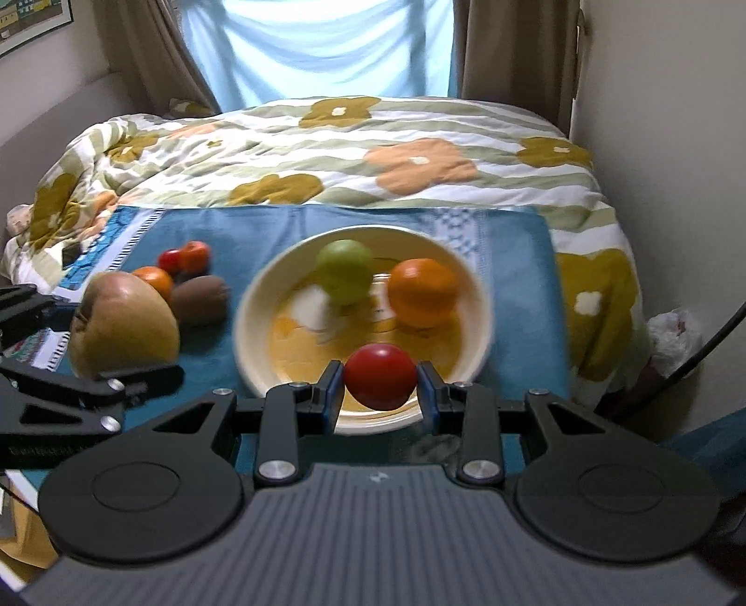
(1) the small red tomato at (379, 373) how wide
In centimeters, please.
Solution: 2.8 cm
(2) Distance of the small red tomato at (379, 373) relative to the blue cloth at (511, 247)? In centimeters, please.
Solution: 26.6 cm
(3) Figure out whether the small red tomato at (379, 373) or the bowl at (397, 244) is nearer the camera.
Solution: the small red tomato
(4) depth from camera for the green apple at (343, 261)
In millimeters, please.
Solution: 279 mm
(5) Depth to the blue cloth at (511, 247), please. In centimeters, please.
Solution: 34.3 cm
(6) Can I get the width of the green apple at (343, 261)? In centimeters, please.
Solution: 4.8 cm
